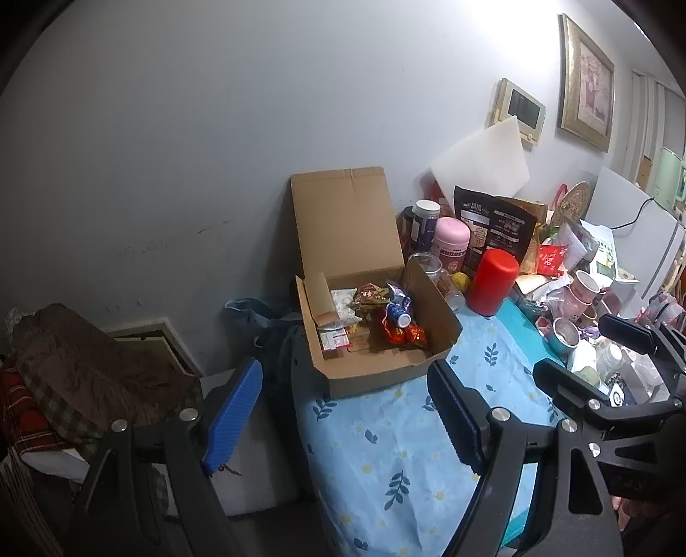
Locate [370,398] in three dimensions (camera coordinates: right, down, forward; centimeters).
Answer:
(5.2, 20.1, 45.2)

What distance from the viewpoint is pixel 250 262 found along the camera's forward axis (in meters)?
0.676

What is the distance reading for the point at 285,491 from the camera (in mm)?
534

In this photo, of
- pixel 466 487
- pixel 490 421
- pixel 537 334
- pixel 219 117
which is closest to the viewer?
pixel 490 421

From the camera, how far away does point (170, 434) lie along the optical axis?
0.201ft

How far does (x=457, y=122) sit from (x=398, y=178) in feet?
0.761

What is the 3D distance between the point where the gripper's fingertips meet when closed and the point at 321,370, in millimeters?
276

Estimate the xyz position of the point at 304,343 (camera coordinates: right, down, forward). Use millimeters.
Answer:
(-80, 115, 547)

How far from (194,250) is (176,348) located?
41.2 centimetres

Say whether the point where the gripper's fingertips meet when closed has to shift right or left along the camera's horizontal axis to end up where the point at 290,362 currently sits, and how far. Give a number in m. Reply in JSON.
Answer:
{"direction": "left", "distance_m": 0.119}

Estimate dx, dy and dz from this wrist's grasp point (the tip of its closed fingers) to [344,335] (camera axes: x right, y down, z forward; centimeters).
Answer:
(0.5, 5.6, 37.8)

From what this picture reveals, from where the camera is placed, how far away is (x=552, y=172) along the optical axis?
0.688 meters

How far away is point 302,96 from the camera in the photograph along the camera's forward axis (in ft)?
1.439

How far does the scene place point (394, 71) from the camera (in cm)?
42.9

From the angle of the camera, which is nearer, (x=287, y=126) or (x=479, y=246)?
(x=287, y=126)

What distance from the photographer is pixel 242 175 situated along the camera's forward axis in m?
0.522

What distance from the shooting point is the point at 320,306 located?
1.580 feet

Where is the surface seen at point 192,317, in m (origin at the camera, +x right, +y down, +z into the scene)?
(-0.479, 0.091, 0.741)

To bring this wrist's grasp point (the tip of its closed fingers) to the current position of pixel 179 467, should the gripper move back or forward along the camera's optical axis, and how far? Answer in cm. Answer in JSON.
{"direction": "back", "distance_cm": 8.0}

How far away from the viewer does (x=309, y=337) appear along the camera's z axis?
1.383 feet

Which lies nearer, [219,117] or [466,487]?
[466,487]

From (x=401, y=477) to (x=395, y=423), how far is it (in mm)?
102

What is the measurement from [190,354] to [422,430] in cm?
83.9

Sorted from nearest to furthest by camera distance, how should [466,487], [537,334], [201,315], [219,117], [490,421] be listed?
[490,421] → [466,487] → [219,117] → [537,334] → [201,315]

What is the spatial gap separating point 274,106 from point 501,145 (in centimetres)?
61.2

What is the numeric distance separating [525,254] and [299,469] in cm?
84.3

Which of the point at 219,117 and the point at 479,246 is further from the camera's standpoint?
the point at 479,246
